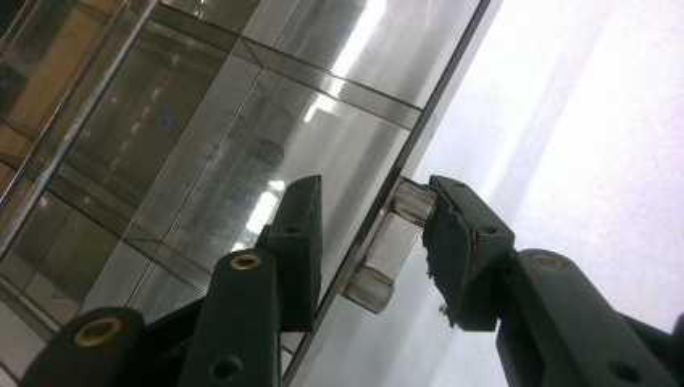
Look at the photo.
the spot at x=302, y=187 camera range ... 10 centimetres
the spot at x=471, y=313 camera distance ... 7 centimetres
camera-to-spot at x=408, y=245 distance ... 8 centimetres
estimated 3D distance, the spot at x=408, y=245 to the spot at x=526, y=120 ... 12 centimetres
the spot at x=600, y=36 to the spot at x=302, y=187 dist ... 17 centimetres
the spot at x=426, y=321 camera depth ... 16 centimetres
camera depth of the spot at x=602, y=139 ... 16 centimetres
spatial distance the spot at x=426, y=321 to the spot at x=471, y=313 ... 9 centimetres
